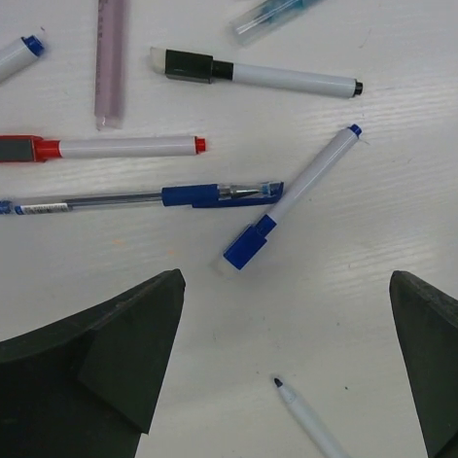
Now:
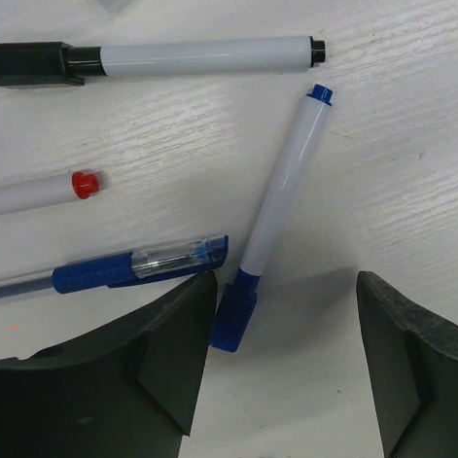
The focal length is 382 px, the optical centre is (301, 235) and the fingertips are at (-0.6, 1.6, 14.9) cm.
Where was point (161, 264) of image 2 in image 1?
[238, 193]
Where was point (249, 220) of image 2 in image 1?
[289, 184]
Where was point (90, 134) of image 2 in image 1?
[207, 115]
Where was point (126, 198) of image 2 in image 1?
[220, 158]
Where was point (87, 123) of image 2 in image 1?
[207, 108]
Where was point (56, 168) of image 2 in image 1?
[179, 133]
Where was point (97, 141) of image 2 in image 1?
[210, 119]
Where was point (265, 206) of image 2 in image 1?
[297, 183]
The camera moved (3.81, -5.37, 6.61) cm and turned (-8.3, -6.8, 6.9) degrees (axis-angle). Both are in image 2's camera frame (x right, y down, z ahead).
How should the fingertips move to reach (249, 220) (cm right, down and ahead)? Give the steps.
Match in image 1: (289, 184)
Lens distortion: small
With the camera's turn undone = (289, 184) rotated by (8.3, 6.8, -6.9) degrees = (325, 125)
Shift in y = 125 - 220 = -95 px
Pixels from centre = 125 - 235 = -110 px
Depth = (focal length * move down - pixels from centre * move ahead) / shift = (382 * (-5.37) - (-110) * 6.61) / (-95) = (-2051.34 - (-727.1)) / (-95) = -1324.24 / (-95) = 13.9 cm
Right of the camera = (x - centre x) * depth / focal length = (249 - 301) * 13.9 / 382 = -1.9 cm
Down from the camera = (y - centre y) * depth / focal length = (220 - 235) * 13.9 / 382 = -0.5 cm
From the fingertips = (right, down, depth) - fingertips = (-1.9, -0.5, 13.9) - (-0.6, 1.6, 14.9) = (-1.3, -2.1, -1.0) cm
If I closed now, would that point be between the fingertips? no
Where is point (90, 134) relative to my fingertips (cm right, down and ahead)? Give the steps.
Match in image 1: (207, 115)
Lens distortion: small
With the camera's turn undone = (207, 115) rotated by (8.3, 6.8, -6.9) degrees = (233, 65)
Shift in x = 233 - 90 = 143 px
Pixels from centre = 233 - 301 = -68 px
Depth = (focal length * move right - pixels from centre * move ahead) / shift = (382 * 3.81 - (-68) * 6.61) / 143 = (1455.42 - (-449.48)) / 143 = 1904.9 / 143 = 13.3 cm
Right of the camera = (x - centre x) * depth / focal length = (90 - 301) * 13.3 / 382 = -7.3 cm
Down from the camera = (y - centre y) * depth / focal length = (134 - 235) * 13.3 / 382 = -3.5 cm
From the fingertips = (right, down, depth) - fingertips = (-7.3, -3.5, 13.3) - (-0.6, 1.6, 14.9) = (-6.7, -5.1, -1.6) cm
If I closed now, would that point be between the fingertips? no
